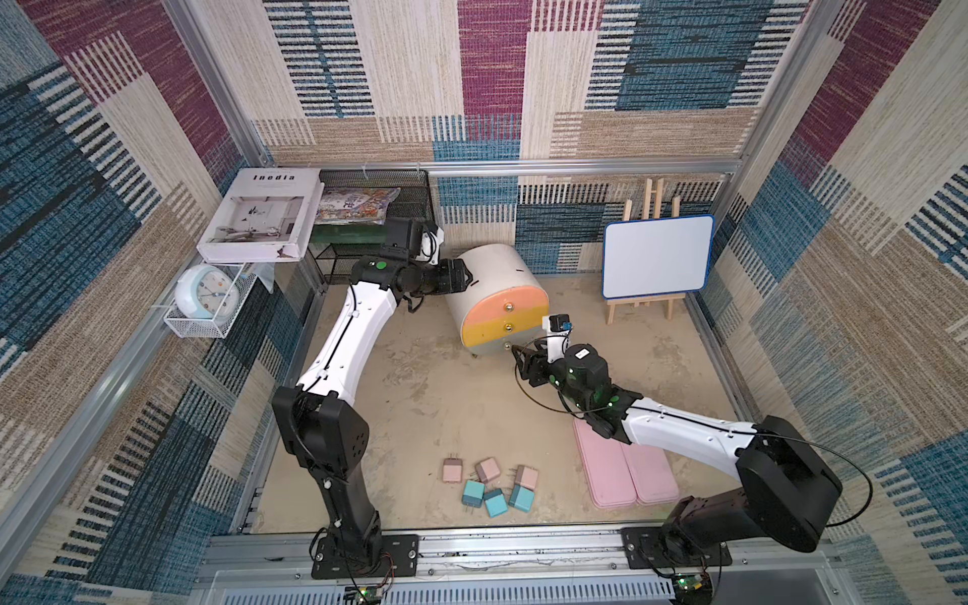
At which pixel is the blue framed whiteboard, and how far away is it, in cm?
(641, 257), 103.0 cm
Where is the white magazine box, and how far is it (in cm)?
(273, 212), 77.2 cm
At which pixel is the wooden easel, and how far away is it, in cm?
(612, 304), 107.8 cm
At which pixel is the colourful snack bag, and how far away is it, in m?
(337, 205), 0.857 m
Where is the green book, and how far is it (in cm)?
(337, 234), 97.3 cm
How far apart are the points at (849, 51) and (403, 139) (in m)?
0.886
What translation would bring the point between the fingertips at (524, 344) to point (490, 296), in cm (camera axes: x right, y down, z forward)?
-7.3, -10.6, 1.7
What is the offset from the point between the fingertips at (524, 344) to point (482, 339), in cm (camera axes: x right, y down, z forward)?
-9.3, -0.3, 10.3
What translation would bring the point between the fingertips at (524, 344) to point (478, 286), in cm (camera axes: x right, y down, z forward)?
-10.2, -13.0, 4.8
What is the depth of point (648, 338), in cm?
108.9
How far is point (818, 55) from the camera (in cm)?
76.4
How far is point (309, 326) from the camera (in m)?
1.187
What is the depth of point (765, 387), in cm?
93.0
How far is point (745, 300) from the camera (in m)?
0.992
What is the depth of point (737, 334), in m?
1.028
